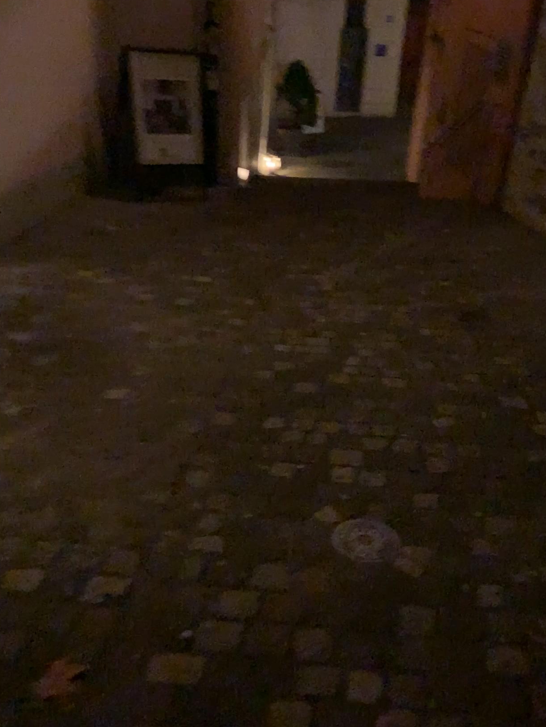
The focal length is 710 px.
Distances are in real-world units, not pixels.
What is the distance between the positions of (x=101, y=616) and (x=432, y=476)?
3.74 feet

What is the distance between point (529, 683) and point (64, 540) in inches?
47.3

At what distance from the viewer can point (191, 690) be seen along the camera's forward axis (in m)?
1.51

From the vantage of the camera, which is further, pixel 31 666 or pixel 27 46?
pixel 27 46

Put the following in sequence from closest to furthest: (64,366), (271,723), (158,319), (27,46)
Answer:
(271,723) < (64,366) < (158,319) < (27,46)

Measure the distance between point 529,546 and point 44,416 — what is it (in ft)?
5.48

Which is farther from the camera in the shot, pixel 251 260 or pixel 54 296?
pixel 251 260

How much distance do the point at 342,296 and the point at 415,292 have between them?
444 mm

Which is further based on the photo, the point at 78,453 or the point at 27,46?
the point at 27,46

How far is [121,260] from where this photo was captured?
419 centimetres

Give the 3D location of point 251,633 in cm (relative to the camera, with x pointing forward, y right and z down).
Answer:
(168, -5, 63)

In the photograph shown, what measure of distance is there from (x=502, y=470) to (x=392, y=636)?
88 cm

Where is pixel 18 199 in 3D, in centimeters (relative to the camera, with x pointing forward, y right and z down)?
(432, -156, -101)

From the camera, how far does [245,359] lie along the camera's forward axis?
318 cm

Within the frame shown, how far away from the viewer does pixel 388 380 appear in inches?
119

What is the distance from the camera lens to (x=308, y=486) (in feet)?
7.43

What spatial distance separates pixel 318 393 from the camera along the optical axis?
2893 mm

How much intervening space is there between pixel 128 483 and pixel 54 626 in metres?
0.62

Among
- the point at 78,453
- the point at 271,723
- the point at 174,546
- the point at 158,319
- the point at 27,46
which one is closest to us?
the point at 271,723

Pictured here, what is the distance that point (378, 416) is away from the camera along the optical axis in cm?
271

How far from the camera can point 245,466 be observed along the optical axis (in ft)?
7.74

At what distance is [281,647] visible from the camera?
1.64 metres

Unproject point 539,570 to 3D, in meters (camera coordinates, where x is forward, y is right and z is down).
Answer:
(1.87, 0.69, 0.54)
